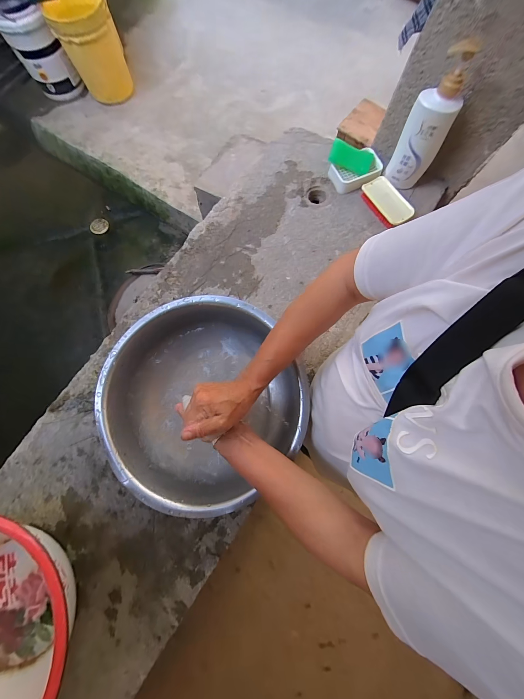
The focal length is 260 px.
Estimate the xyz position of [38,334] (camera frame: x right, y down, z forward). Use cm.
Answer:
(-138.3, -9.3, 158.7)

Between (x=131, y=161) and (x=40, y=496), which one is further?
(x=131, y=161)

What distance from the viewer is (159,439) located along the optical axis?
1.634 feet

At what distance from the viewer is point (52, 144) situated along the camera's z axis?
150.6 centimetres

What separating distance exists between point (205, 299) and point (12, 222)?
1.935 meters

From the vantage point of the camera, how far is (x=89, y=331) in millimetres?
1525

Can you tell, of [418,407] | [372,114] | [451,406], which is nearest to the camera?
[451,406]

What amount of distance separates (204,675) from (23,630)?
1131mm

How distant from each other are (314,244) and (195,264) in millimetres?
294

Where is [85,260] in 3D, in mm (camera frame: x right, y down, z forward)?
(-1090, -551, 1584)

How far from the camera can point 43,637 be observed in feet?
1.533

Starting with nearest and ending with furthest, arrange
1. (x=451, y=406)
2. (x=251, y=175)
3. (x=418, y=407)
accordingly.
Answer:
(x=451, y=406), (x=418, y=407), (x=251, y=175)

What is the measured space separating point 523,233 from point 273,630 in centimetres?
162.3

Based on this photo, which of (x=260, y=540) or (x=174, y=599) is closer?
(x=174, y=599)

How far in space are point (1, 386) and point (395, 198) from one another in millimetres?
2160

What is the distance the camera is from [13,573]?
19.19 inches

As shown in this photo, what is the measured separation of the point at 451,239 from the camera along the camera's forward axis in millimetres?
226

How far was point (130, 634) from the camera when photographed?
0.464 metres

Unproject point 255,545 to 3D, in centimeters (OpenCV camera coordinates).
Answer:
(-2.8, 88.6, 116.2)

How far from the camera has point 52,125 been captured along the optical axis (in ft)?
4.914

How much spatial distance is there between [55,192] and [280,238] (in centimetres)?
178.6

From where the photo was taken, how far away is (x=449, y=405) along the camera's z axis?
7.01 inches
